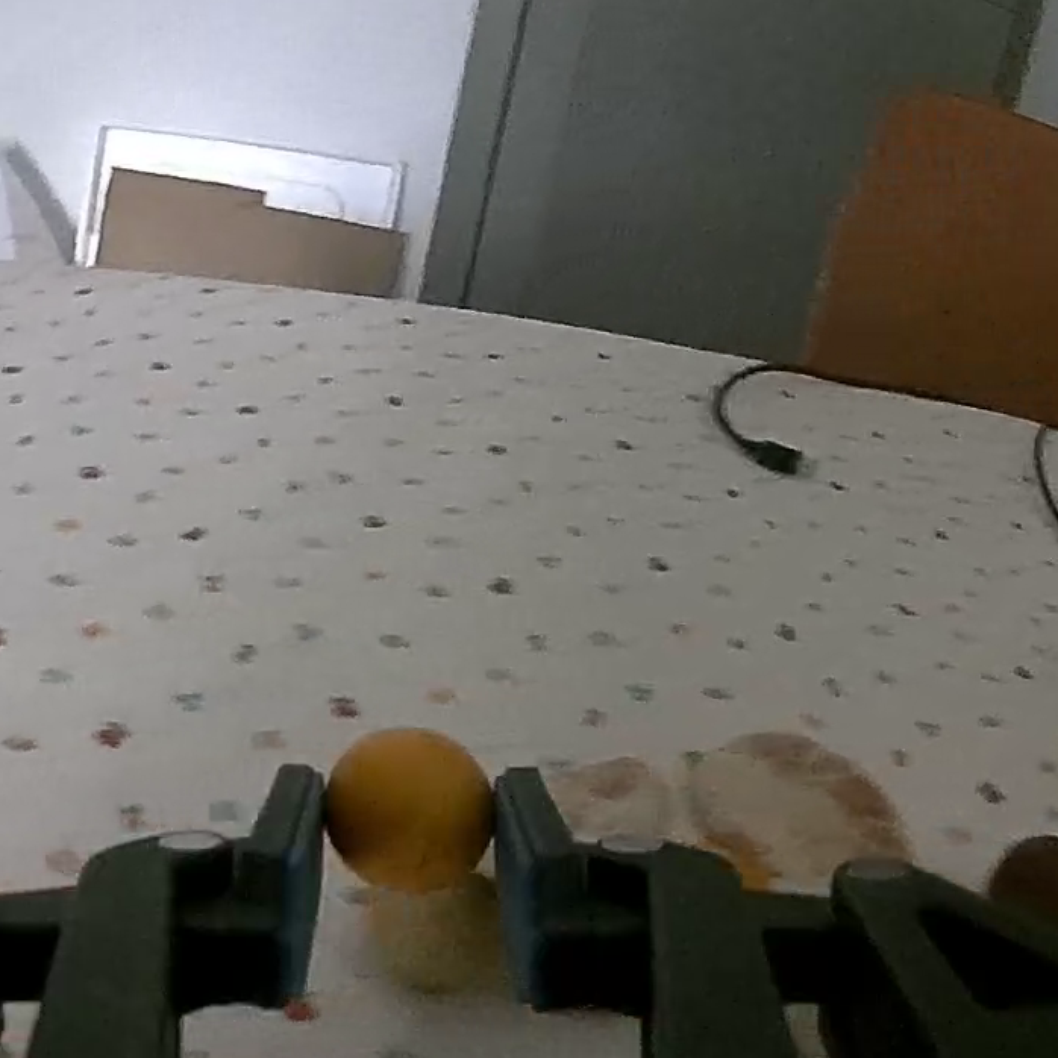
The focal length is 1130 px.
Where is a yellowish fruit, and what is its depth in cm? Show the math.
Location: (406, 798)
Endpoints: (410, 729), (410, 892)
Size in pixels = 892 − 729 = 163 px
Real size ≈ 2.1 cm
Depth = focal length × real size ÷ size in pixels = 1130 × 2.1 ÷ 163 = 14.6 cm
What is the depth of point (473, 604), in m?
0.312
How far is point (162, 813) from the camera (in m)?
0.226
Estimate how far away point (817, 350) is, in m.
0.648
